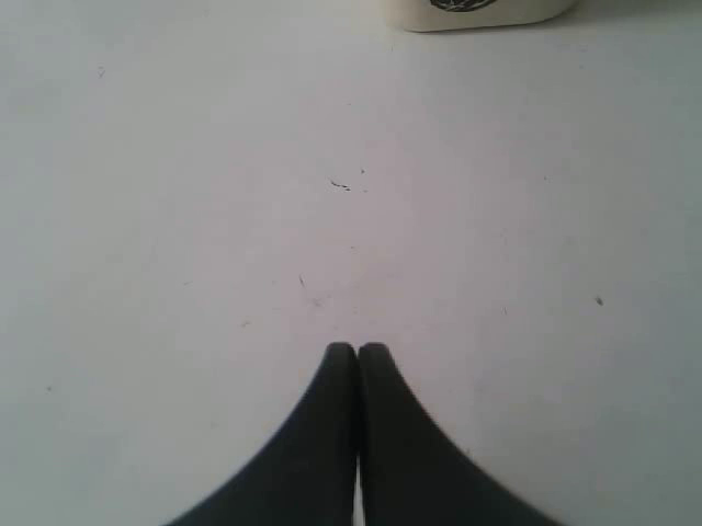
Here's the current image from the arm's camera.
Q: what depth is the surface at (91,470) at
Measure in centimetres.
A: roughly 22.0 centimetres
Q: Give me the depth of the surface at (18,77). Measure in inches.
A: roughly 17.6 inches
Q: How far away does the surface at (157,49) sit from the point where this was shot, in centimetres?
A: roughly 44.8 centimetres
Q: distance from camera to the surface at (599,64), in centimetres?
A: roughly 35.1 centimetres
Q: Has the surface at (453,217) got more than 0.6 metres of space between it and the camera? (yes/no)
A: no
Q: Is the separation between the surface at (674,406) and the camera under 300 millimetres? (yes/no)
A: yes
